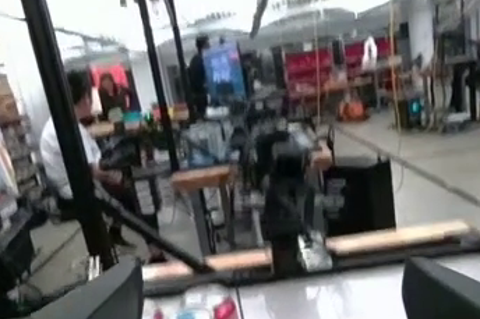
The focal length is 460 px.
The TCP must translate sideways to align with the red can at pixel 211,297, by 29 millimetres left.
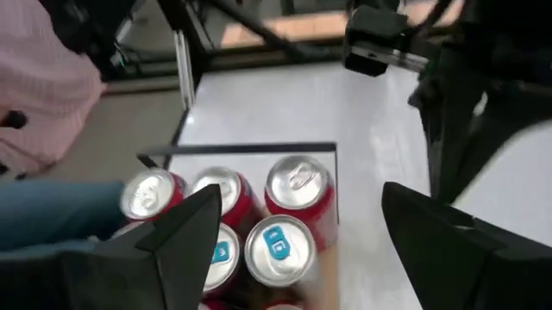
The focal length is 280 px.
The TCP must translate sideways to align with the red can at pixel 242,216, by 38 millimetres left.
